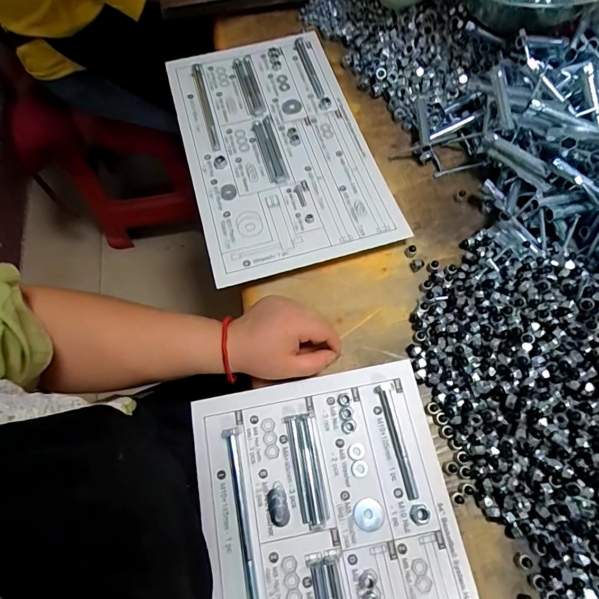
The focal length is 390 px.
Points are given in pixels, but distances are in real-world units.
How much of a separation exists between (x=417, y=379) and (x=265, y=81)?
47.1cm

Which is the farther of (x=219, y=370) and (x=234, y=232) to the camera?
(x=234, y=232)

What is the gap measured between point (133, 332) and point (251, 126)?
33.7 centimetres

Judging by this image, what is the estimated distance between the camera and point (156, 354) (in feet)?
1.270

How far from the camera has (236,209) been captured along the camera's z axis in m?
0.494

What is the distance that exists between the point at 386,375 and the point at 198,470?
0.218 metres

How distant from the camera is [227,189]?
51.0 cm

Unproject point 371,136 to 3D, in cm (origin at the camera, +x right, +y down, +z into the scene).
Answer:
(10.3, -23.2, 55.4)

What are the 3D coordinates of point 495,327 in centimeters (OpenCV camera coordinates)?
(20.3, 2.9, 40.3)

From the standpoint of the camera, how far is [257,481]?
0.391m

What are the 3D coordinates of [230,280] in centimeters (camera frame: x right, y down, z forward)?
(-7.9, -2.2, 44.7)

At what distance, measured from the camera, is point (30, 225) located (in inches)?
51.05

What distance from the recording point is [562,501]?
13.78 inches

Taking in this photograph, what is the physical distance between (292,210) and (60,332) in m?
0.290

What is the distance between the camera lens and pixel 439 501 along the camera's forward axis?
38.2 cm

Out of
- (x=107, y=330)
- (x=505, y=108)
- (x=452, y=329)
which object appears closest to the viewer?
(x=107, y=330)

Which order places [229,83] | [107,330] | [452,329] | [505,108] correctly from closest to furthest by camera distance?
[107,330]
[452,329]
[505,108]
[229,83]

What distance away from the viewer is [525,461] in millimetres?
373

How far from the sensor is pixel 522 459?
1.226 ft

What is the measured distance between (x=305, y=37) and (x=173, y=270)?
922 mm

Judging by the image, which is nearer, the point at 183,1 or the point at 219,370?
the point at 219,370

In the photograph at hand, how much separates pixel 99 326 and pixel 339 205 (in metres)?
0.311

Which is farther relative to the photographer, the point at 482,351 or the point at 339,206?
the point at 339,206
